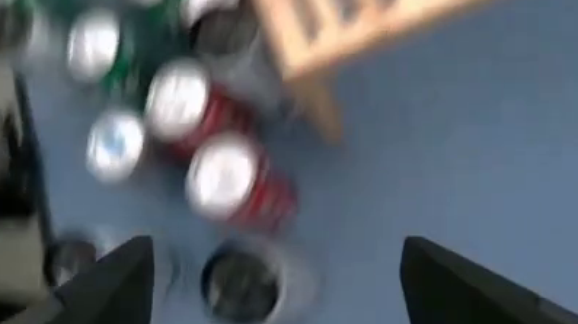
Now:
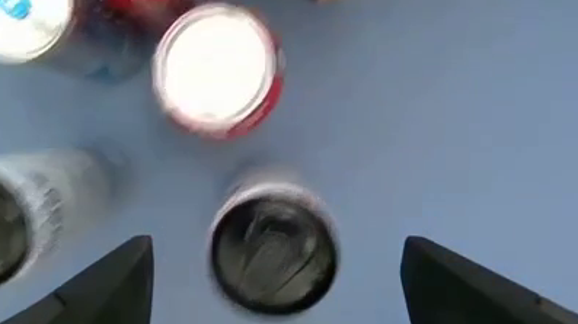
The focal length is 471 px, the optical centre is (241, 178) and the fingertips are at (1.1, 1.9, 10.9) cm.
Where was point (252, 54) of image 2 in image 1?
[243, 166]
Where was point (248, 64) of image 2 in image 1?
[241, 172]
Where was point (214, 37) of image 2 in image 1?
[222, 159]
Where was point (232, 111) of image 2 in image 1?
[231, 203]
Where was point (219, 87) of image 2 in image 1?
[224, 188]
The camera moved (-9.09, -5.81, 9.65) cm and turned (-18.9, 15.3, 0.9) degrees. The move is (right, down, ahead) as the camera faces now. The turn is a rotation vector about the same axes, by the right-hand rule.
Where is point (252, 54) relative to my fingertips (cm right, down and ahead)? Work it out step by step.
Match in image 1: (243, 166)
Lens distortion: small
With the camera's turn undone = (243, 166) rotated by (18.9, -15.3, -0.9) degrees = (107, 0)
Shift in x = 107 - 252 = -145 px
Pixels from centre = 107 - 241 = -134 px
Depth = (focal length * move right - pixels from centre * move ahead) / shift = (471 * (-9.09) - (-134) * 9.65) / (-145) = (-4281.39 - (-1293.1)) / (-145) = -2988.29 / (-145) = 20.6 cm
Right of the camera = (x - centre x) * depth / focal length = (252 - 241) * 20.6 / 471 = 0.5 cm
Down from the camera = (y - centre y) * depth / focal length = (54 - 178) * 20.6 / 471 = -5.4 cm
From the fingertips = (right, down, depth) - fingertips = (0.5, -5.4, 20.6) - (1.1, 1.9, 10.9) = (-0.6, -7.3, 9.7) cm
Between the fingers? no
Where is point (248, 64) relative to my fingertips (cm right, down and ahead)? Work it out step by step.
Match in image 1: (241, 172)
Lens distortion: small
With the camera's turn undone = (241, 172) rotated by (18.9, -15.3, -0.9) degrees = (105, 7)
Shift in x = 105 - 248 = -143 px
Pixels from centre = 105 - 241 = -136 px
Depth = (focal length * move right - pixels from centre * move ahead) / shift = (471 * (-9.09) - (-136) * 9.65) / (-143) = (-4281.39 - (-1312.4)) / (-143) = -2968.99 / (-143) = 20.8 cm
Right of the camera = (x - centre x) * depth / focal length = (248 - 241) * 20.8 / 471 = 0.3 cm
Down from the camera = (y - centre y) * depth / focal length = (64 - 178) * 20.8 / 471 = -5.0 cm
From the fingertips = (right, down, depth) - fingertips = (0.3, -5.0, 20.8) - (1.1, 1.9, 10.9) = (-0.8, -6.9, 9.9) cm
Between the fingers? no
